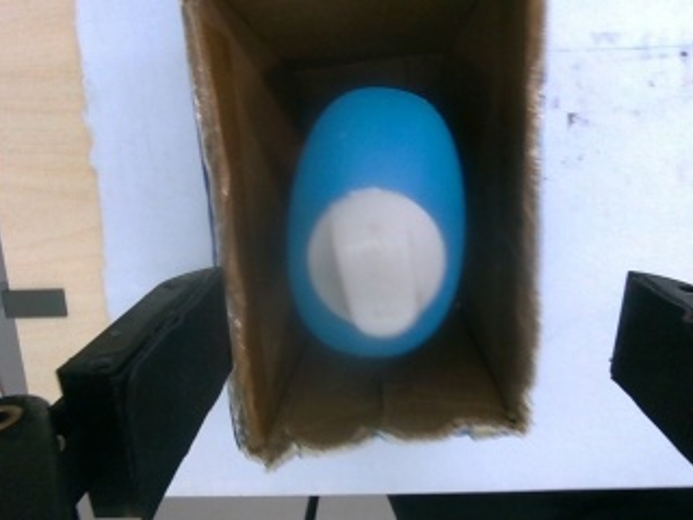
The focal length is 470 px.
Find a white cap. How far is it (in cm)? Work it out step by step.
Position in the image: (377, 261)
Edges: (322, 217), (433, 300)
Size in pixels = √((433 - 322)² + (300 - 217)²) = 139 px
Physical size ≈ 3.3 cm
Depth = focal length · physical size / size in pixels = 470 · 3.3 / 139 = 11.2 cm
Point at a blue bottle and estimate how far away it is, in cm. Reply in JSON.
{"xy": [377, 217], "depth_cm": 10.6}
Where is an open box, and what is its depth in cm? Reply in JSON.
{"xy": [239, 269], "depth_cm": 14.8}
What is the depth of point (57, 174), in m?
0.32
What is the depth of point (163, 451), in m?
0.07
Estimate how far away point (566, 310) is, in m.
0.32
